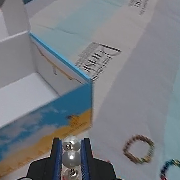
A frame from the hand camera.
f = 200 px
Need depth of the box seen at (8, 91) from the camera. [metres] It's roughly 0.469 m from the lens.
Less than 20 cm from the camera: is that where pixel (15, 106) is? no
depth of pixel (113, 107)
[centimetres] The camera is 44.3 cm from pixel (113, 107).
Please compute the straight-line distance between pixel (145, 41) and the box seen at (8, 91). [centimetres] My estimate is 46.9 cm.
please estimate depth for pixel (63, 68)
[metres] It's about 0.372 m away.
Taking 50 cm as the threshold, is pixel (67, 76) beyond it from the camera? no
